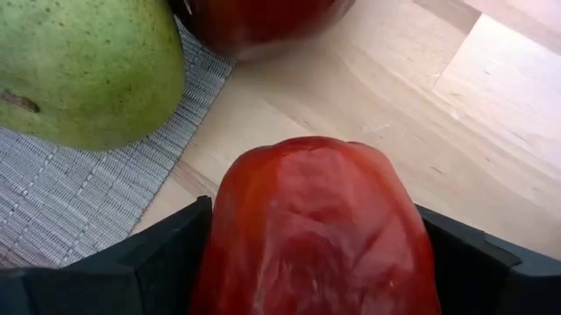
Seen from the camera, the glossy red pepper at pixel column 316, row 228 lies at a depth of 66 mm.
